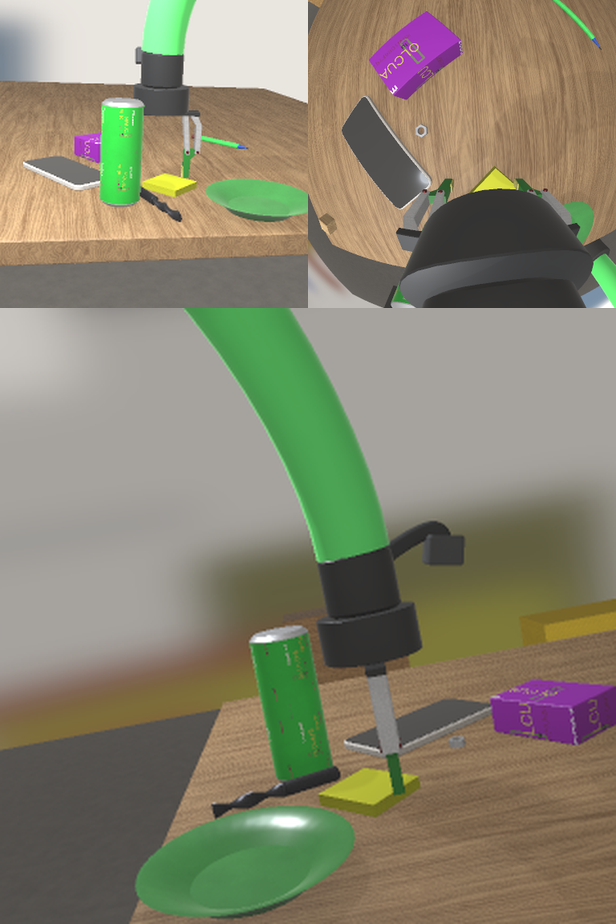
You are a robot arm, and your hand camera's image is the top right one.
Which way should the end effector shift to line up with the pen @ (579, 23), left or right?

right

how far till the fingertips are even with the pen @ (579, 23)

0.4 in ahead.

